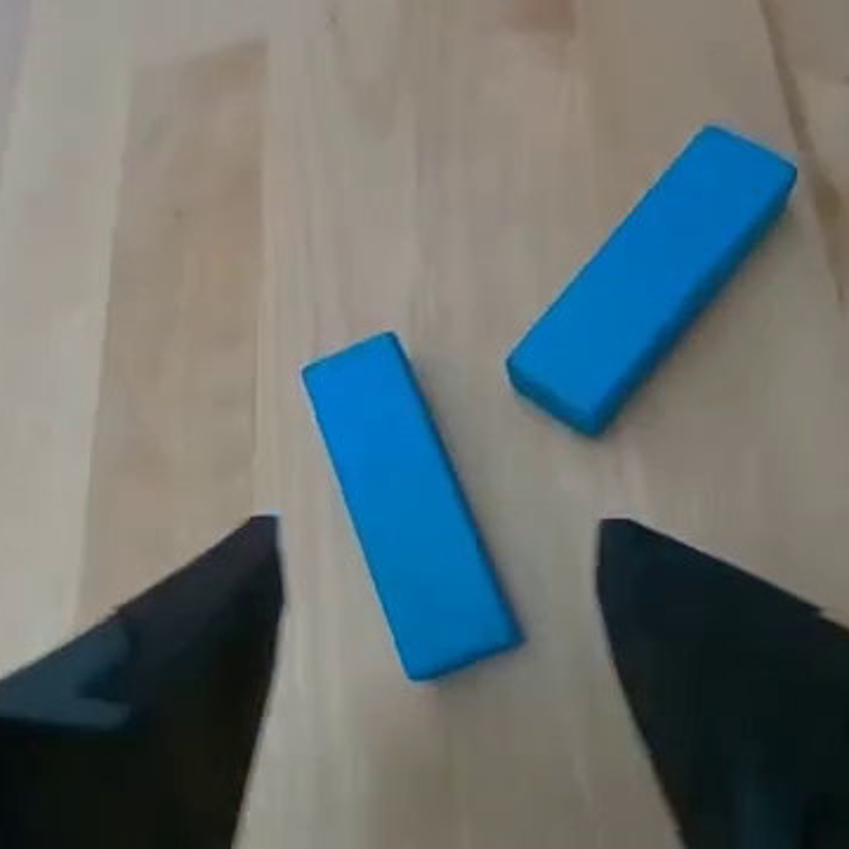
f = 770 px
Query: Break down the path from the hand to the blue block at pixel column 611, row 326 into its three gripper-frame parts.
Result: 1.7 in right, then 0.8 in up, then 2.8 in forward
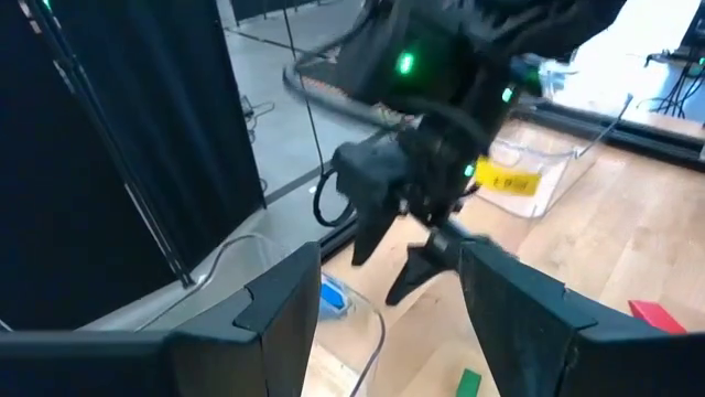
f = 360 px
Query: Break down the path from the hand to the green block at pixel column 470, row 381 into its three gripper-frame parts.
Result: 3.6 in right, then 7.9 in down, then 5.7 in forward
